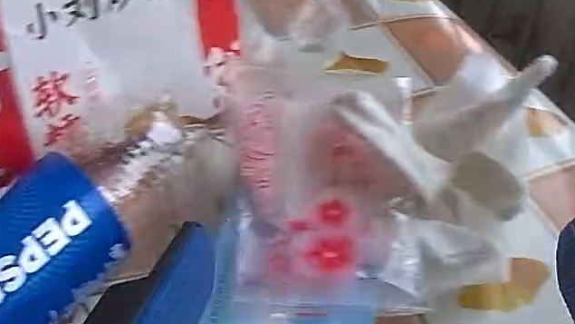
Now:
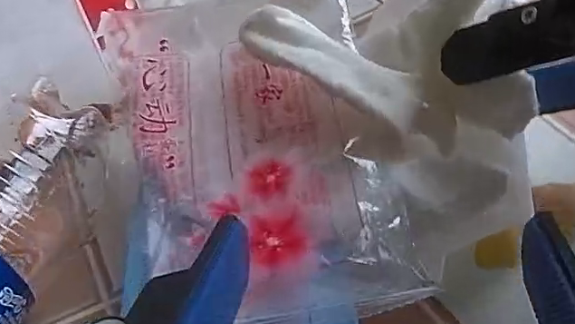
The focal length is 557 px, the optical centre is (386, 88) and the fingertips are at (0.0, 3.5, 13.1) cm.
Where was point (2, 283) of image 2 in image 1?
[115, 240]
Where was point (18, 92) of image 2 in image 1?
[141, 96]
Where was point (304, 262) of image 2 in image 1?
[347, 272]
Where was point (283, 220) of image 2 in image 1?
[338, 242]
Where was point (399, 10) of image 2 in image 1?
[444, 109]
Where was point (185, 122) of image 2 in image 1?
[277, 156]
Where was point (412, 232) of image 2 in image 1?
[421, 270]
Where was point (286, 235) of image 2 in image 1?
[339, 252]
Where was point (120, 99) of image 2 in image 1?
[211, 115]
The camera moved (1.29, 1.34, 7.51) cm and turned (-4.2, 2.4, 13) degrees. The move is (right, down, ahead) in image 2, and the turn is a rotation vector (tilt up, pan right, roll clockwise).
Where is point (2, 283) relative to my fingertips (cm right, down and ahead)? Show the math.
Same point in image 1: (115, 240)
Lens distortion: too large to triangulate
Estimated depth ≈ 13.5 cm
Right of the camera ≈ -12.0 cm
Down from the camera ≈ 6.1 cm
Offset = (right, down, depth) - fingertips = (-12.0, 6.1, 13.5) - (0.0, 3.5, 13.1) = (-12.0, 2.6, 0.4) cm
Would the fingertips close on that exact spot? no
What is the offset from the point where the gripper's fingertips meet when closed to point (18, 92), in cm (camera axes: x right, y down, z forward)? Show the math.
Same point in image 1: (141, 96)
Lens distortion: too large to triangulate
Estimated depth ≈ 20.3 cm
Right of the camera ≈ -16.0 cm
Down from the camera ≈ 0.2 cm
Offset = (right, down, depth) - fingertips = (-16.0, 0.2, 20.3) - (0.0, 3.5, 13.1) = (-16.0, -3.3, 7.2) cm
Would the fingertips close on that exact spot? no
